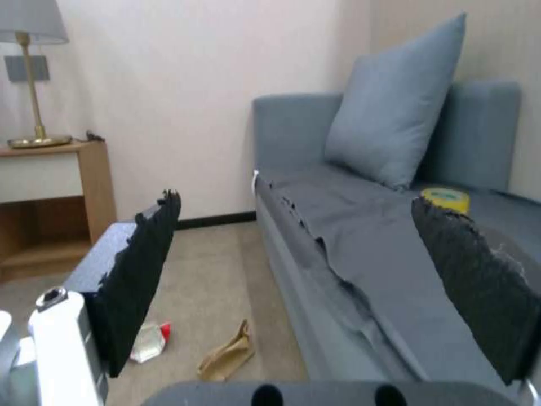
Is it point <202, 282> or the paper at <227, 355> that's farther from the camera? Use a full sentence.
From the camera's viewpoint, the farther of point <202, 282> and the paper at <227, 355> is point <202, 282>.
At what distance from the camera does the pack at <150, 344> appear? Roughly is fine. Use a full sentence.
The camera sees the pack at <150, 344> at a depth of 0.84 m.
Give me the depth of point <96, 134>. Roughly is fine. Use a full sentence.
The depth of point <96, 134> is 1.50 m.
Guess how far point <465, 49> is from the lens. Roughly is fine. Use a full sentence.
The range from the camera to point <465, 49> is 1.10 m.
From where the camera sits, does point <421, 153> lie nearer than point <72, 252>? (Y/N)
Y
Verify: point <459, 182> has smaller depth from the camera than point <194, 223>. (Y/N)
Y
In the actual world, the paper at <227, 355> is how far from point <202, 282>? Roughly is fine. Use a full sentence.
The Euclidean distance from the paper at <227, 355> to point <202, 282> measures 0.45 m.
